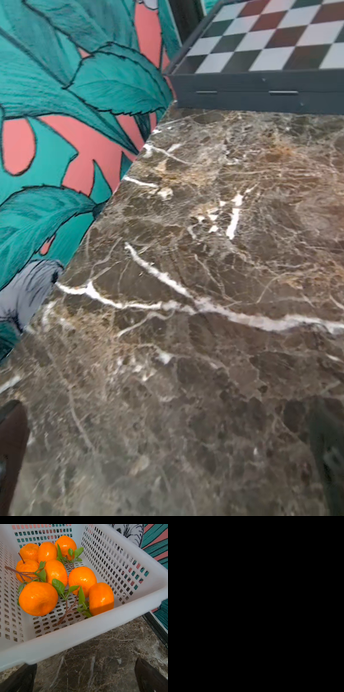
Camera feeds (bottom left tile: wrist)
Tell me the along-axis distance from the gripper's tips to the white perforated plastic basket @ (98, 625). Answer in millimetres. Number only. 16
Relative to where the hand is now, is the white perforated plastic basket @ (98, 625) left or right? right
